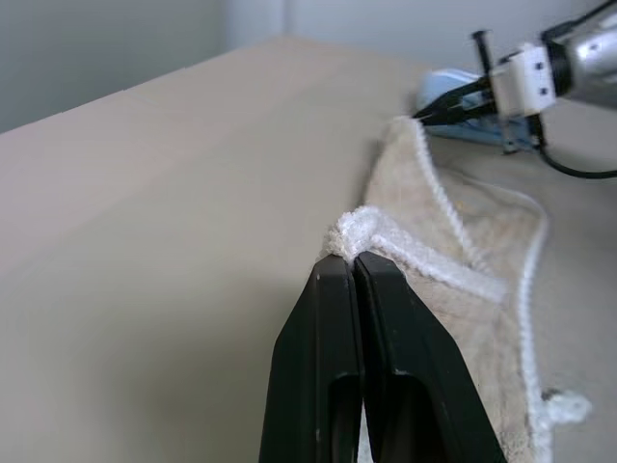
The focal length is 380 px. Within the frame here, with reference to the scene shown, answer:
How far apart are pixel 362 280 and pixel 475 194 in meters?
0.311

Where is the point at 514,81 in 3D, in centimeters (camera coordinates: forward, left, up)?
(32.0, -17.6, 12.9)

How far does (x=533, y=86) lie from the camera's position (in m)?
0.315

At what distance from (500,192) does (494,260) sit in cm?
11.3

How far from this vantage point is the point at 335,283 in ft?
0.249

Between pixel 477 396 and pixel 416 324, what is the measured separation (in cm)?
1.4

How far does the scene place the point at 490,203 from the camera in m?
0.341

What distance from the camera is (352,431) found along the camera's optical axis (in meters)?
0.062

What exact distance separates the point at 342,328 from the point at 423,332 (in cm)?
1.4

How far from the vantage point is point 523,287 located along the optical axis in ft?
0.833

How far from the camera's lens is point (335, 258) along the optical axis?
3.56 inches

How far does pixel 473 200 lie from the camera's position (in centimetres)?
34.4

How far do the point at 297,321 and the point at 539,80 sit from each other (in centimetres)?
34.5

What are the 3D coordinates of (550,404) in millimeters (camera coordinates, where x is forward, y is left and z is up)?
(201, -130, -92)

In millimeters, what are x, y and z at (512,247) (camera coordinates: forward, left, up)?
(291, -157, -11)

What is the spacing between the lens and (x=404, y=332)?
0.213 feet

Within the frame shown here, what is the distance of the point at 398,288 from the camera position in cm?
7.4
